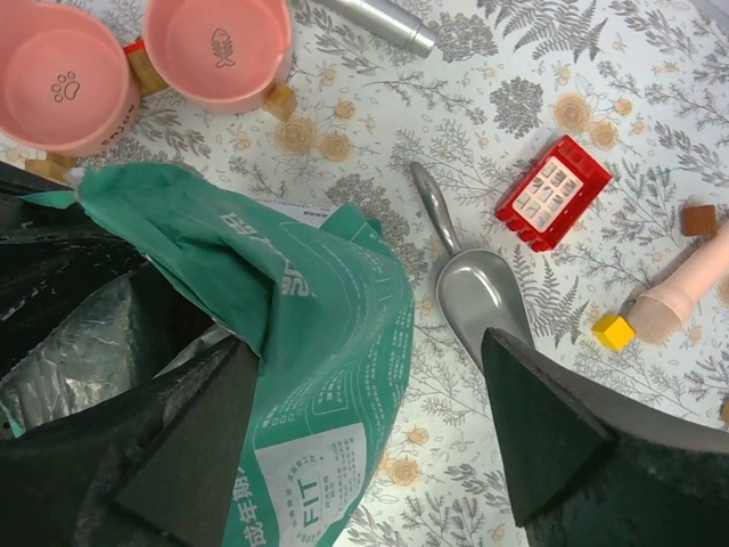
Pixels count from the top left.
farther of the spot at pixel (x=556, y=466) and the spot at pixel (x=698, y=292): spot at pixel (x=698, y=292)
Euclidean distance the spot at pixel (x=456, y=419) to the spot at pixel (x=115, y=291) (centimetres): 40
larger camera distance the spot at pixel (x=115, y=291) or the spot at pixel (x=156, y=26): spot at pixel (x=156, y=26)
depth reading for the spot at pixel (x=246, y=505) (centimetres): 18
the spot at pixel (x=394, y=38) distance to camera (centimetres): 48
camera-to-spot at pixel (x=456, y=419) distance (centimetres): 50
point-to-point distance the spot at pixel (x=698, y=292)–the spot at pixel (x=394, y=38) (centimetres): 39
